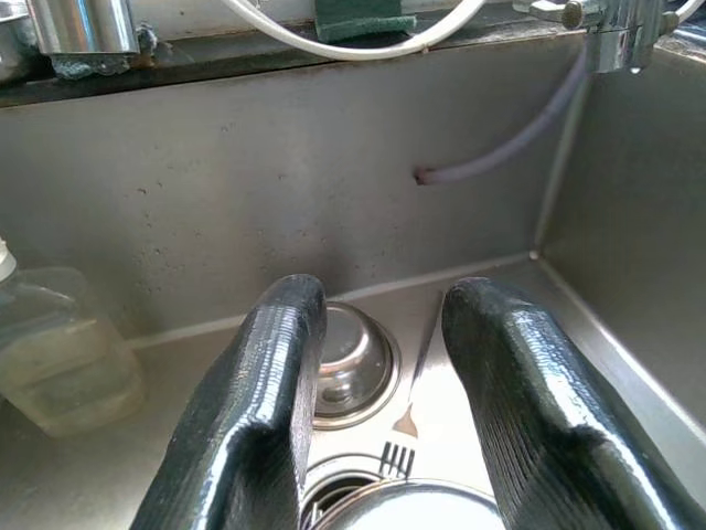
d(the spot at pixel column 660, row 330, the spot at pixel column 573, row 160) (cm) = 15.8
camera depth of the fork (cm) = 34.4
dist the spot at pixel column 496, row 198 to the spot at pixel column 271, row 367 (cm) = 38.6
